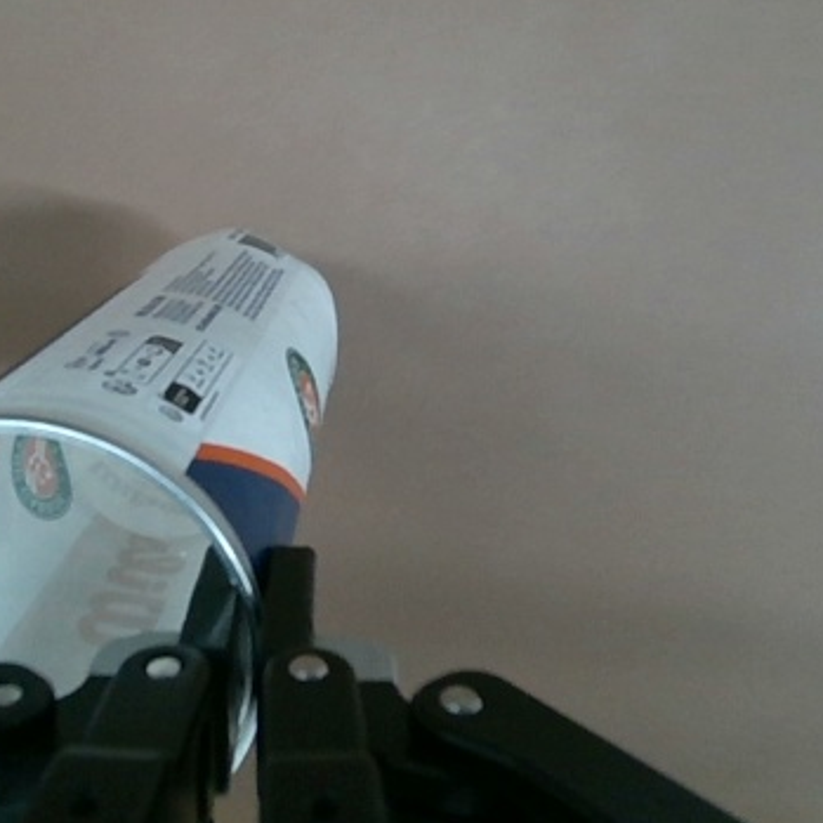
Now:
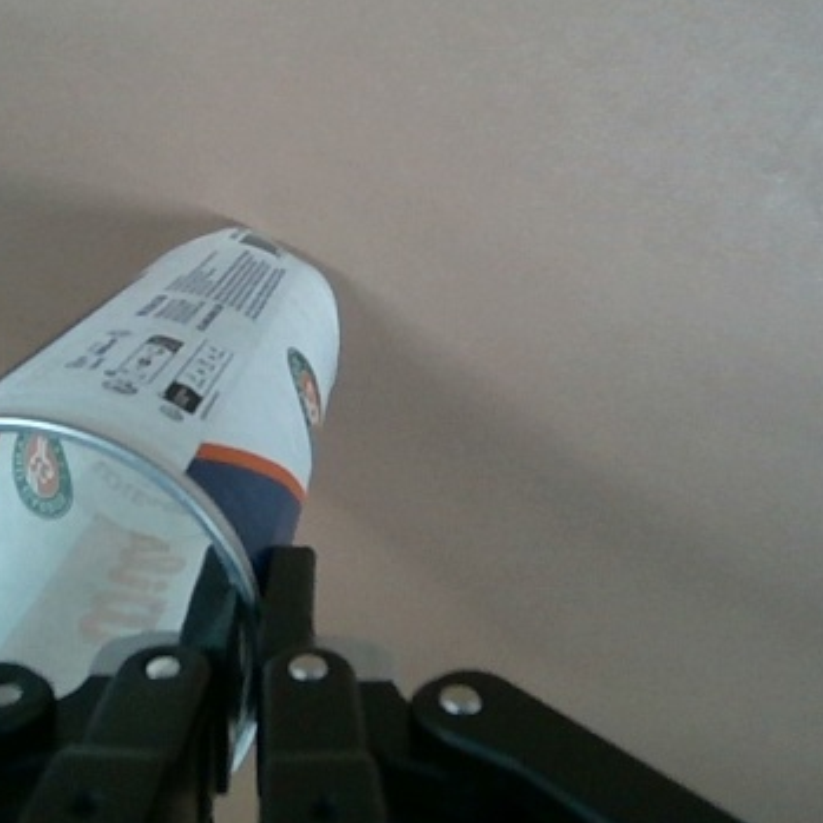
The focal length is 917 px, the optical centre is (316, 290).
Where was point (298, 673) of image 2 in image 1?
on the gripper
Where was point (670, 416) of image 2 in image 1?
[379, 531]
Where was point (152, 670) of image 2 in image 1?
on the gripper
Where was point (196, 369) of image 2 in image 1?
moved
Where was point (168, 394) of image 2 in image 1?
moved
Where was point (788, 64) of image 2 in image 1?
[402, 278]
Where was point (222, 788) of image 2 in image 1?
on the gripper
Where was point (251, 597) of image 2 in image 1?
on the gripper
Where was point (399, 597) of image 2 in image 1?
hidden
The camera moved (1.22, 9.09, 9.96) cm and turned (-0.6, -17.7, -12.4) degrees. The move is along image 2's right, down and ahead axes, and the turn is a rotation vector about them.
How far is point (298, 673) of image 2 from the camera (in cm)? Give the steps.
Match in image 1: it moves with the camera, so can't triangulate
Estimated depth ≈ 12.0 cm
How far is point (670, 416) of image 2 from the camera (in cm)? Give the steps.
Match in image 1: (379, 531)
Lens distortion: small
Without the rotation = (379, 531) rotated by (0.6, 17.7, 12.4) degrees = (619, 576)
Shift in y = 576 - 416 = 160 px
Pixels from centre = 576 - 290 = 286 px
Depth = (focal length * move down - pixels from centre * move ahead) / shift = (917 * 9.09 - 286 * 9.96) / 160 = (8335.53 - 2848.56) / 160 = 5486.97 / 160 = 34.3 cm
